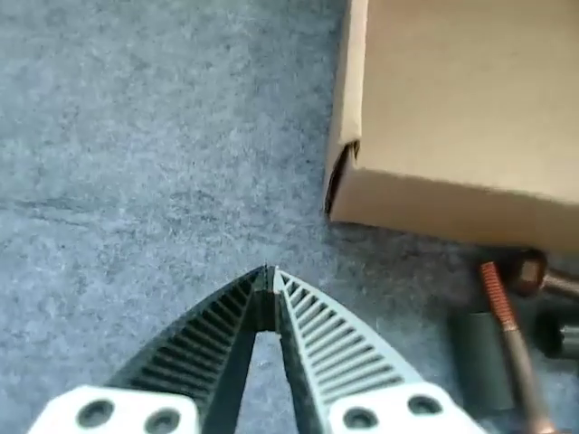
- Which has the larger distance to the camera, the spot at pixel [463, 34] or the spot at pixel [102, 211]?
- the spot at pixel [463, 34]
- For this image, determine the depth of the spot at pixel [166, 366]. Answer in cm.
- Depth: 8.6 centimeters.
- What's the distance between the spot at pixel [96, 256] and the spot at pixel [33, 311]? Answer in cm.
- The distance is about 3.1 centimeters.
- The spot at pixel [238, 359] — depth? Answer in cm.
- Looks like 9.7 centimeters.
